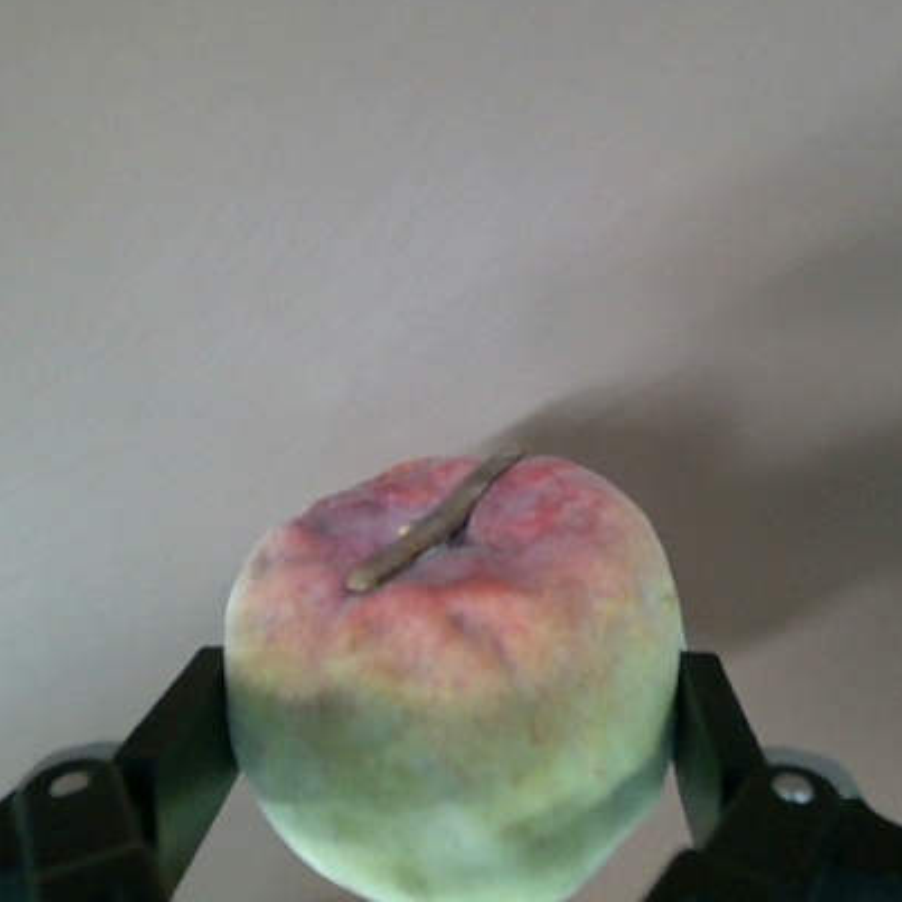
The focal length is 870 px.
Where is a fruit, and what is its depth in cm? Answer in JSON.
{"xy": [451, 728], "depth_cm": 12.0}
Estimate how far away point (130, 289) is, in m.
0.247
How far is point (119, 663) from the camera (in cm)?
26.5
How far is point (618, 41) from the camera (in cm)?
20.8
